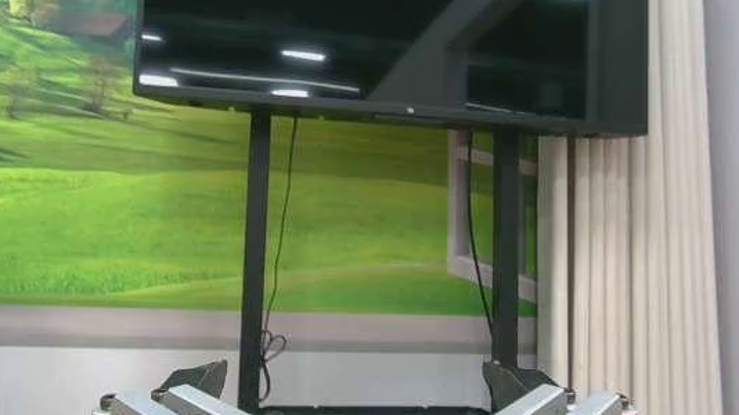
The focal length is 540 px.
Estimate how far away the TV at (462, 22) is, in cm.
100.2
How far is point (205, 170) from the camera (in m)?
1.160
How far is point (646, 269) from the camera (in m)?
1.108
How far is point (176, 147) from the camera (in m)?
1.156
